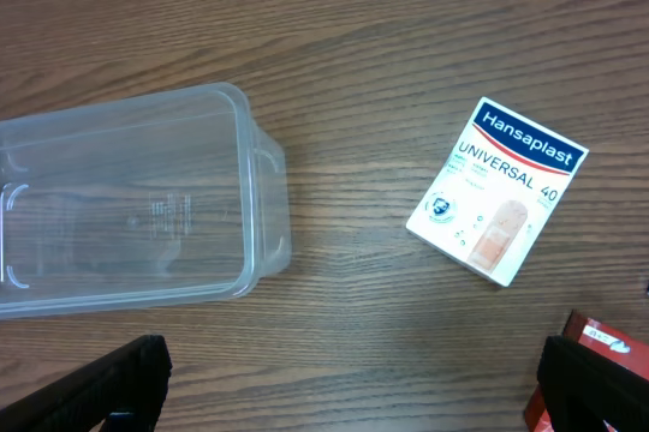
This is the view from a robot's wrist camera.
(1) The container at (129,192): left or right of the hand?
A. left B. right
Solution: A. left
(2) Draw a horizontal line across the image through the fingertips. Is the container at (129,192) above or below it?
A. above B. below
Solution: A. above
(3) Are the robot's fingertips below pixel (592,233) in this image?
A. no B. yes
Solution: B. yes
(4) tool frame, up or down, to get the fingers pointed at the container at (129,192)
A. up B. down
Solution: B. down
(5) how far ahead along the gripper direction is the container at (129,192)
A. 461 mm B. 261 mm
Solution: B. 261 mm
